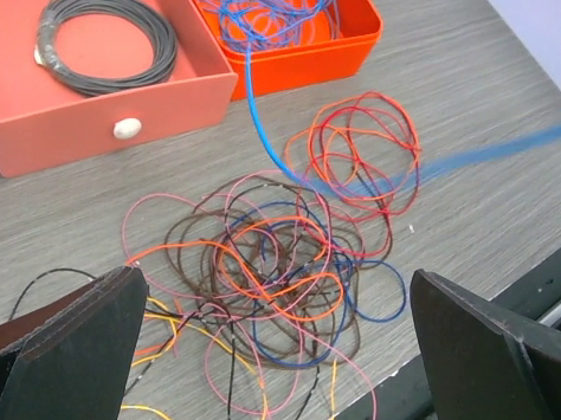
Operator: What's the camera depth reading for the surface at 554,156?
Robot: 55.7 centimeters
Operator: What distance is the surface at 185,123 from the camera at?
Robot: 39.6 centimeters
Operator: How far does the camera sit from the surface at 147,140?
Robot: 39.0 centimeters
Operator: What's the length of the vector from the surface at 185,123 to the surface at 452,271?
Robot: 27.8 centimeters
